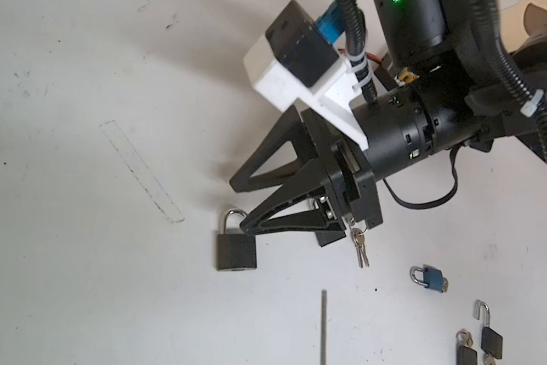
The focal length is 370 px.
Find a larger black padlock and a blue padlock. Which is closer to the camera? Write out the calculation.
Larger black padlock: at (235, 244), depth ≈ 30.9 cm
Blue padlock: at (432, 281), depth ≈ 44.8 cm
Compare the depths: 30.9 < 44.8
Answer: larger black padlock
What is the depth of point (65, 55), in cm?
28.0
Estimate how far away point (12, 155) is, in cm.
24.3
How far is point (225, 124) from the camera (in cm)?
34.7
